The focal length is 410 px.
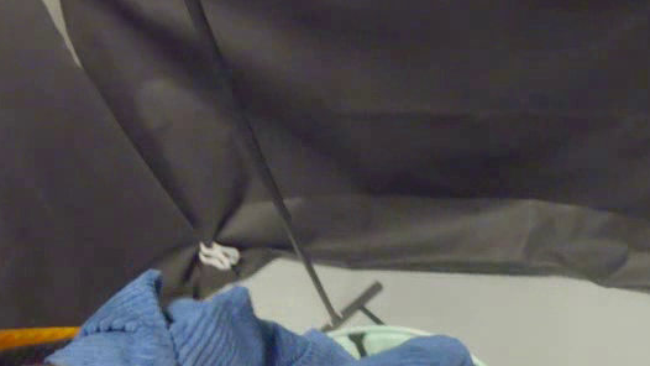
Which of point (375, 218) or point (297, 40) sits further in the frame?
point (375, 218)

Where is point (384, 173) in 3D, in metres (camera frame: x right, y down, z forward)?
(0.137, -0.028, 0.943)

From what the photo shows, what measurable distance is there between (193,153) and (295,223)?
0.328 meters

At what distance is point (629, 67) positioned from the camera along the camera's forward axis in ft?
1.883

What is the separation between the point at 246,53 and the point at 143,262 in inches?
27.41

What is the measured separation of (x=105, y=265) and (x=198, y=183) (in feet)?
1.411

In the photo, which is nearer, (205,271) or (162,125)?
(162,125)

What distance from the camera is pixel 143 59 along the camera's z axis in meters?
0.714

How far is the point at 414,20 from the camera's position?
0.691m

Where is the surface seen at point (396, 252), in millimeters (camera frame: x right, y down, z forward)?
(184, 200, 1029)

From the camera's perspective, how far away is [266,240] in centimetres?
103.9

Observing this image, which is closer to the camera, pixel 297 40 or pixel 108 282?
pixel 297 40

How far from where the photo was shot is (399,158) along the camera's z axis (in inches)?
35.80

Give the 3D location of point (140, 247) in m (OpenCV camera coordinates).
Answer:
(-0.500, 0.167, 1.014)

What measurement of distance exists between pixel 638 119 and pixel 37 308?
168.8 cm

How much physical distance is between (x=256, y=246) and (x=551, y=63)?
847mm

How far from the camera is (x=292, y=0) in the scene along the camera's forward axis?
0.680 metres

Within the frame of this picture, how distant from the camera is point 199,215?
980 millimetres

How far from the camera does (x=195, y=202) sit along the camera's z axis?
3.129 feet

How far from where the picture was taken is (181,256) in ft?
3.422

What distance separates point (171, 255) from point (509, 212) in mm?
893
